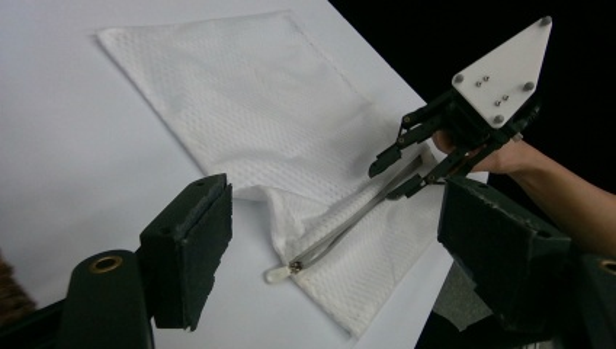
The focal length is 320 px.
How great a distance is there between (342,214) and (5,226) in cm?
24.1

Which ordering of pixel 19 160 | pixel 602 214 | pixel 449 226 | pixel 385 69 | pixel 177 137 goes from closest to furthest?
pixel 449 226 → pixel 19 160 → pixel 177 137 → pixel 602 214 → pixel 385 69

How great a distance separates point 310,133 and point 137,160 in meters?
0.180

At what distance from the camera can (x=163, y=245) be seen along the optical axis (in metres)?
0.066

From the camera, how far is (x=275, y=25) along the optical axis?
1.432 ft

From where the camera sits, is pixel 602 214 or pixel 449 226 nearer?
pixel 449 226

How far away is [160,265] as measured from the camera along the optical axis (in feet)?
0.221

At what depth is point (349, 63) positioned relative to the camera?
0.482 meters

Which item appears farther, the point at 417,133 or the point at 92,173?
the point at 417,133

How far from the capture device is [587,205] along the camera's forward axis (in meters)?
0.359

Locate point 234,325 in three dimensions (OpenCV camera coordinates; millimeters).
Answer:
(-52, 106, 223)

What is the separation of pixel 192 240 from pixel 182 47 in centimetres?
32.0

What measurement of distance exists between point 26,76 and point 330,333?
31.1cm

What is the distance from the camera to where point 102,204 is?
0.222m

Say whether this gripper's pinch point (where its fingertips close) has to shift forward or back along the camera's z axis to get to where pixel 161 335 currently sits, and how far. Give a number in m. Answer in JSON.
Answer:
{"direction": "forward", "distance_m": 0.085}

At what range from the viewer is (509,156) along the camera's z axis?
0.350 m

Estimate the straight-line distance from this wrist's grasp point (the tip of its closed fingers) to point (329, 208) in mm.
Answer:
200

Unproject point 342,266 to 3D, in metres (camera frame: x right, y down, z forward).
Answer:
(0.031, 0.084, 0.288)

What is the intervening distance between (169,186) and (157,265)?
0.658 feet

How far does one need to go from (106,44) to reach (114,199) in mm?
157

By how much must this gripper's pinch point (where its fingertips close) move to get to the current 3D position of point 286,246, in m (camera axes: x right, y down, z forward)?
(-0.027, 0.053, 0.151)

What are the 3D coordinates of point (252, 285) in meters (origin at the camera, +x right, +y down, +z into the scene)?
(-0.043, 0.085, 0.243)

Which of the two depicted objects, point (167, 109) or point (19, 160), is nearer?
point (19, 160)

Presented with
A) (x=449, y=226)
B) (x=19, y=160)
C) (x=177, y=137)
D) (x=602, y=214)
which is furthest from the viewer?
(x=602, y=214)

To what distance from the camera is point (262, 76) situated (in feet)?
1.219

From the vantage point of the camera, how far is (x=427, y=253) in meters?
0.352

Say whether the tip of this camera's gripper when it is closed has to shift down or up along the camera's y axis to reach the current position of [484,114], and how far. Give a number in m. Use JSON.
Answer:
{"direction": "up", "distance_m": 0.055}
